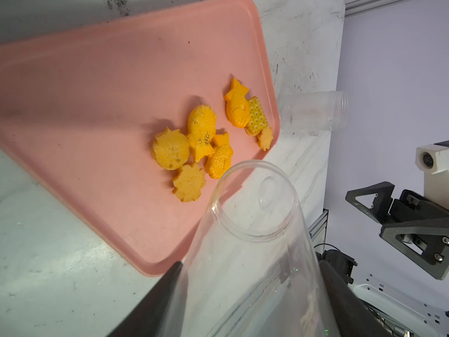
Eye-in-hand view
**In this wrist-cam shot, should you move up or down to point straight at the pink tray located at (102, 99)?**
up

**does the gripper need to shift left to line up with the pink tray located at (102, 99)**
yes

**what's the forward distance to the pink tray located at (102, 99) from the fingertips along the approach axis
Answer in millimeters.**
about 102 millimeters

